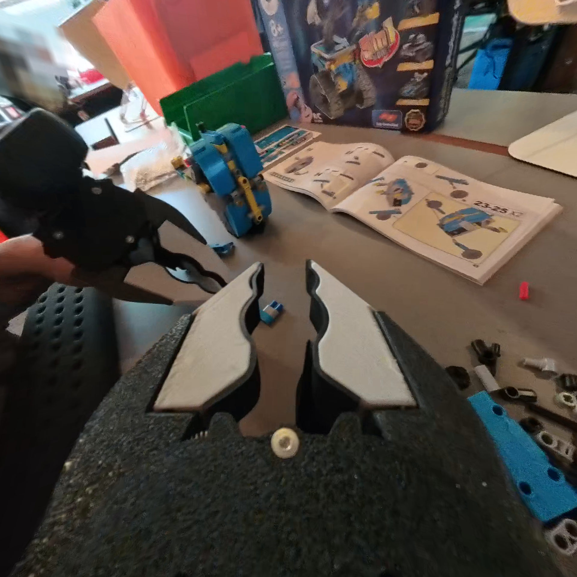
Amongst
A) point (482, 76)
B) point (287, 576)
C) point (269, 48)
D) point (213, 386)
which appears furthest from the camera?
point (482, 76)

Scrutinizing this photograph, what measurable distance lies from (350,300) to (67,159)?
0.154m

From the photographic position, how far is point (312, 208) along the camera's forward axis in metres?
0.331

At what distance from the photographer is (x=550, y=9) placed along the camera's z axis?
0.686 feet

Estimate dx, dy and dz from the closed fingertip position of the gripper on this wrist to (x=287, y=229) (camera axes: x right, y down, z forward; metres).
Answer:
(-0.001, -0.062, 0.165)

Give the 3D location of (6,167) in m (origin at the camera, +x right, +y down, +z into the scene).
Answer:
(-0.124, -0.053, 0.106)

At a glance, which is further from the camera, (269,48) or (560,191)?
(269,48)

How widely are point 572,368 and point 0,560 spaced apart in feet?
1.235

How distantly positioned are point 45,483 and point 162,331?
0.133 meters

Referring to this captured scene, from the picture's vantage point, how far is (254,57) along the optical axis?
24.82 inches

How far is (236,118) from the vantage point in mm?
525

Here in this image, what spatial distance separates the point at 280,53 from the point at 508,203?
0.471 meters

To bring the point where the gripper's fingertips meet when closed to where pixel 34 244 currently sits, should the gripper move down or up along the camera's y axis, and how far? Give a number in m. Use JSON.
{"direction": "up", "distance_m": 0.022}

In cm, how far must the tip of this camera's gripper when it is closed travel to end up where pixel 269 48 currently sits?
54.2

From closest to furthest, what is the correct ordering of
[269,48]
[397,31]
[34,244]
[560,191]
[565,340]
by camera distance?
1. [565,340]
2. [34,244]
3. [560,191]
4. [397,31]
5. [269,48]

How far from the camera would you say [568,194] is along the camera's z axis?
23.8cm

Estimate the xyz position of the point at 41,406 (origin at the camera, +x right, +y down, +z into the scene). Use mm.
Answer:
(-218, 104, 214)

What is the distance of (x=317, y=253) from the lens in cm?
27.6

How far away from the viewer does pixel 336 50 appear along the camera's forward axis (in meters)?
0.378

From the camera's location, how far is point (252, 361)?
74 millimetres

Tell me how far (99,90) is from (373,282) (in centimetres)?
300.7

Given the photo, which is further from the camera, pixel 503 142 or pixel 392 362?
pixel 503 142

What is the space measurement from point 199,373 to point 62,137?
0.457 feet

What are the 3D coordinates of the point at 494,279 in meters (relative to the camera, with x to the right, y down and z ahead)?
(0.173, -0.008, 0.204)

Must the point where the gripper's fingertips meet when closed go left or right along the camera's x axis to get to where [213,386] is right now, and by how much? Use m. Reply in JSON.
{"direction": "left", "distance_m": 0.020}

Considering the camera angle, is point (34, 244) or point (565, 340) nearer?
point (565, 340)

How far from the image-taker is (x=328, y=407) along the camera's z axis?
0.073 meters
